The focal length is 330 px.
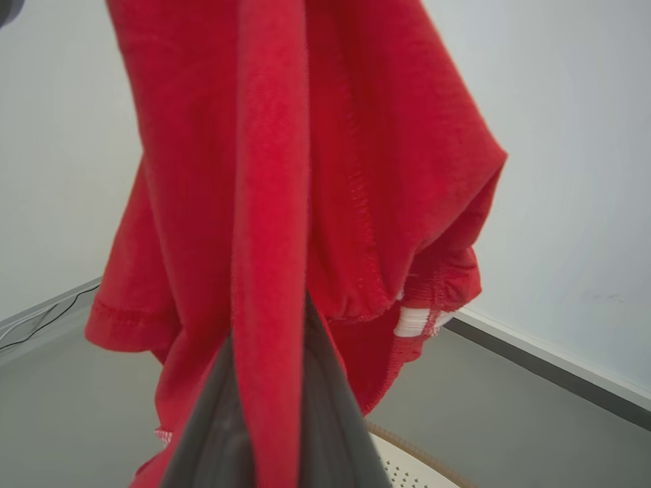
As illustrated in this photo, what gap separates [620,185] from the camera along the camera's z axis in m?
0.46

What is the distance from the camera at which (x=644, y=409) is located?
0.51 meters

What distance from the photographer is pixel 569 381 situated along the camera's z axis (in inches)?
22.93

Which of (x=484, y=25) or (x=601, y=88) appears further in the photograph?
(x=484, y=25)

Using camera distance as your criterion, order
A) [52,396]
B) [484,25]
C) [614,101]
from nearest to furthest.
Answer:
[614,101] → [484,25] → [52,396]

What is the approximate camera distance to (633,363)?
0.51 metres

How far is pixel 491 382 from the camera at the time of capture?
63.3 centimetres

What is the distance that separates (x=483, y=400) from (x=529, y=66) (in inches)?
21.26

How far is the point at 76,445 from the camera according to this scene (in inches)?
19.95

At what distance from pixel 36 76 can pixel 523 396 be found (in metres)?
1.12

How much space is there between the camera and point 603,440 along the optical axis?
0.53 meters

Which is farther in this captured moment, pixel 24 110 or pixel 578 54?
pixel 24 110

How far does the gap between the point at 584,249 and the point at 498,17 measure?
0.35 metres

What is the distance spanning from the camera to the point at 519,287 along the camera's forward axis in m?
0.60

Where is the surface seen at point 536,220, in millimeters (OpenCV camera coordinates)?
(326, -35, 544)

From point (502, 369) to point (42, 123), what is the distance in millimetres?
1061

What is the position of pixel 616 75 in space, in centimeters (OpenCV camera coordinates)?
(34.9, -20.2, 42.6)

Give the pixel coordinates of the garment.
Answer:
(296, 170)
